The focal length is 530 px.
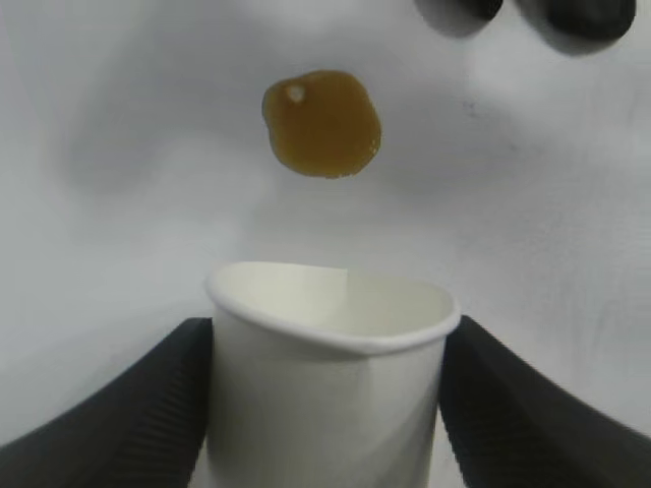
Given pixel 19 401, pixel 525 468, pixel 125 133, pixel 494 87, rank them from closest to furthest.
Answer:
pixel 525 468 → pixel 19 401 → pixel 125 133 → pixel 494 87

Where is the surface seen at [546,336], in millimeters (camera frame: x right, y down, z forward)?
(78, 39, 193)

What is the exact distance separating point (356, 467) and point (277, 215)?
105 mm

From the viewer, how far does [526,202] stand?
0.207m

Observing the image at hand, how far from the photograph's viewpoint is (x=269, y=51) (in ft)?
0.672

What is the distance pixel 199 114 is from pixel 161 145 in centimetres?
1.8

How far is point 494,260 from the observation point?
198 millimetres

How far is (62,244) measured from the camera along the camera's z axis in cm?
17.2

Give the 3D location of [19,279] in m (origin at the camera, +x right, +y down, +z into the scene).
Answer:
(-0.099, 0.015, 0.167)

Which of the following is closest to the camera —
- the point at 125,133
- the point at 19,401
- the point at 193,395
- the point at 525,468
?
the point at 525,468

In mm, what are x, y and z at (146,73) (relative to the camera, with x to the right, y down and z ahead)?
(-68, -57, 194)

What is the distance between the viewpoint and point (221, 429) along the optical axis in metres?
0.107

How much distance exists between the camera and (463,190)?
204mm

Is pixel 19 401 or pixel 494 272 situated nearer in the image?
pixel 19 401

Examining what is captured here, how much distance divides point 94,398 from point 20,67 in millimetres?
149

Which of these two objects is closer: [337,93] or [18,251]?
[18,251]

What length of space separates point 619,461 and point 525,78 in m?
0.187

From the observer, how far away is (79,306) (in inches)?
6.62

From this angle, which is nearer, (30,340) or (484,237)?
(30,340)

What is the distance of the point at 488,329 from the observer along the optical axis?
0.623 feet

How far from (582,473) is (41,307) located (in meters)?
0.159

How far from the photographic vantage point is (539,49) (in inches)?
8.92
